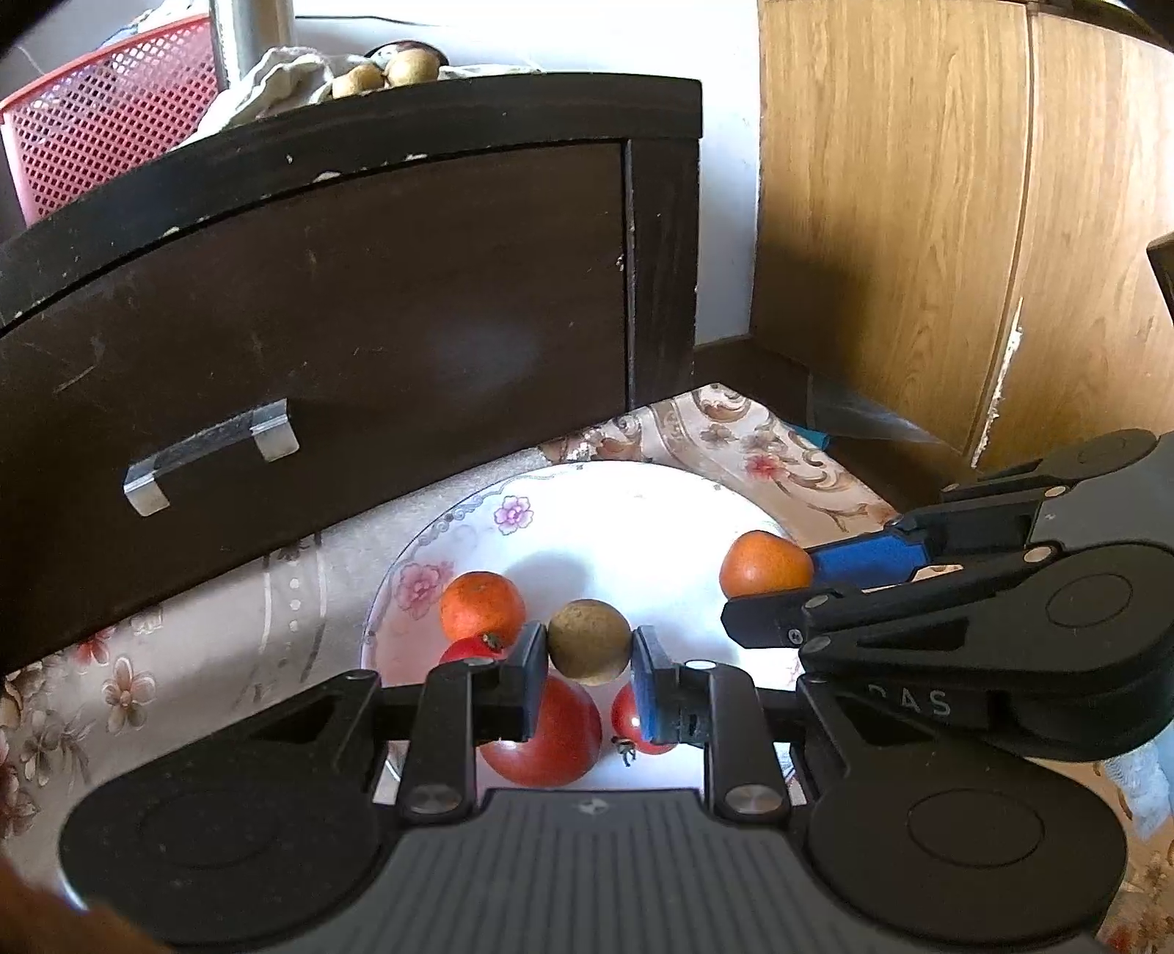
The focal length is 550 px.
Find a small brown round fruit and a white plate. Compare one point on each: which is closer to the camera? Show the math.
Small brown round fruit: pixel (588, 634), depth ≈ 14.4 cm
White plate: pixel (637, 538), depth ≈ 25.8 cm
Depths: 14.4 < 25.8
Closer: small brown round fruit
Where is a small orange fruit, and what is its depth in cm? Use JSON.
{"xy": [760, 561], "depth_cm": 17.7}
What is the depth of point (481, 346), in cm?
25.8
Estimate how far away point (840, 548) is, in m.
0.174
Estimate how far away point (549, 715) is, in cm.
16.6
